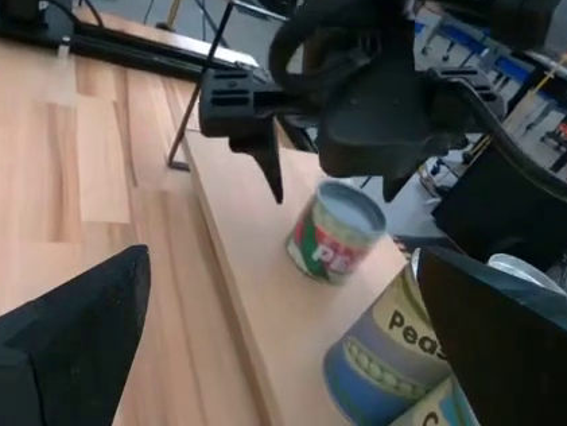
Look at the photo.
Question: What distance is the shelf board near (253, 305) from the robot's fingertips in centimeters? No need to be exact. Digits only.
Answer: 20

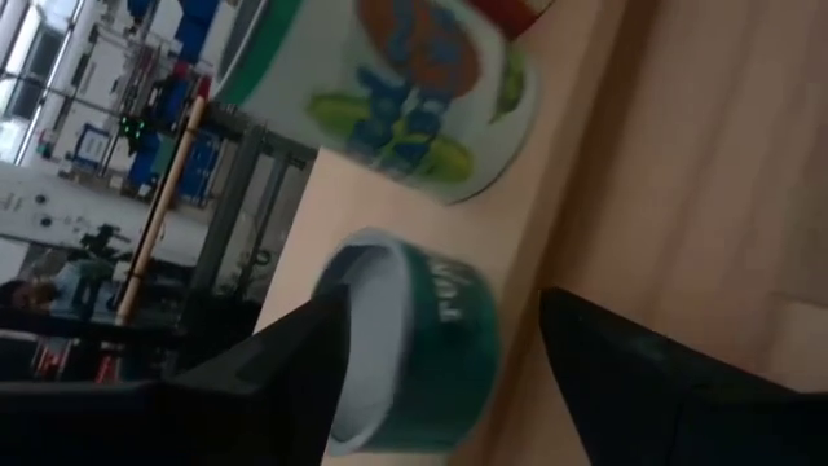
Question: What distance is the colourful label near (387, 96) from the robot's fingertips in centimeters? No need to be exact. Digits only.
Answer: 6

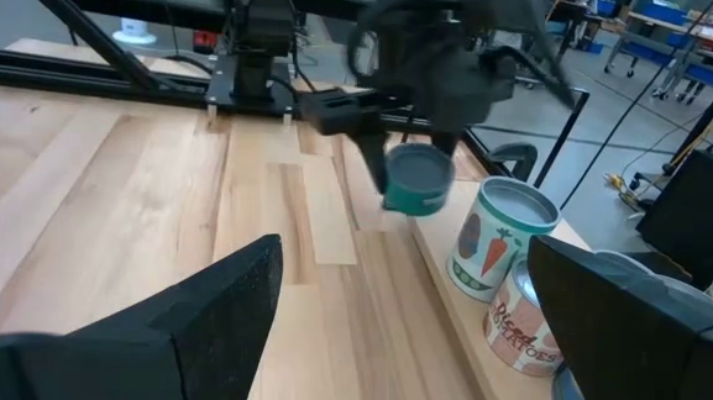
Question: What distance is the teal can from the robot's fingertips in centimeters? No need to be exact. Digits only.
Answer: 25

